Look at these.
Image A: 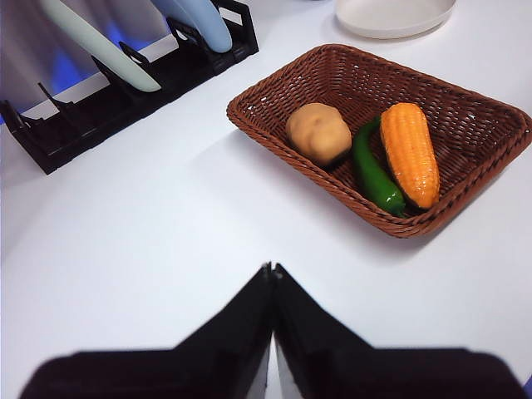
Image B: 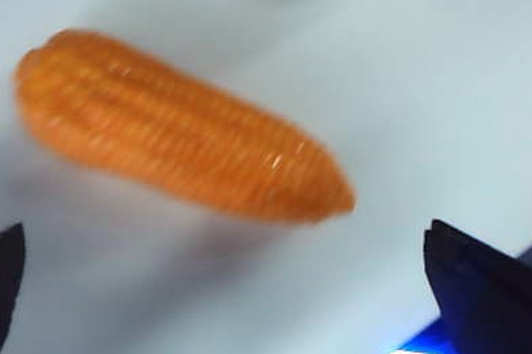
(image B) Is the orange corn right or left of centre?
Left.
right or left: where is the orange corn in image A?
Right.
